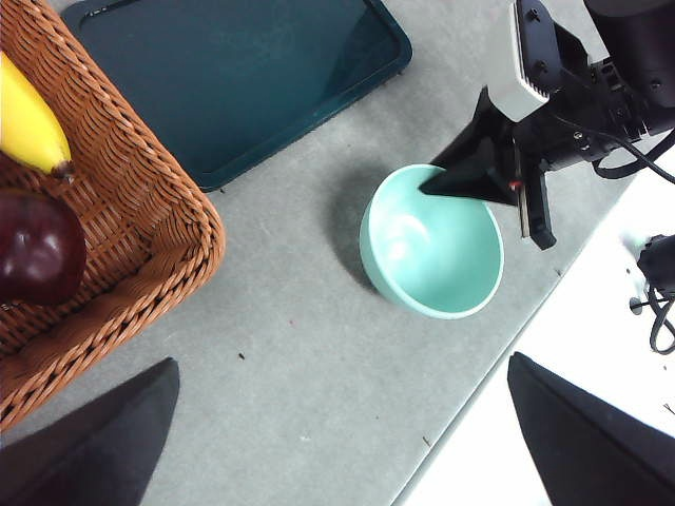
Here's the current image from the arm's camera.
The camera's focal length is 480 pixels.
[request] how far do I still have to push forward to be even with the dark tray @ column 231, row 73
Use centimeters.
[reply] 30.5 cm.
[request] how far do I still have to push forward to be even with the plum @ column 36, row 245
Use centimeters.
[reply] 12.4 cm.
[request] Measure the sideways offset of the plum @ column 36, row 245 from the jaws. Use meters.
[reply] 0.157 m left.
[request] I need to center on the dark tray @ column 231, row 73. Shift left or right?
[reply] Left.
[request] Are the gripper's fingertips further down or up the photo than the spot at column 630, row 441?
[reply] Up.
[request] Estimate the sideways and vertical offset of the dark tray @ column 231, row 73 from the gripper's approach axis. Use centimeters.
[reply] 9.2 cm left, then 7.2 cm up.
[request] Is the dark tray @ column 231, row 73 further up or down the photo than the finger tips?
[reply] Up.
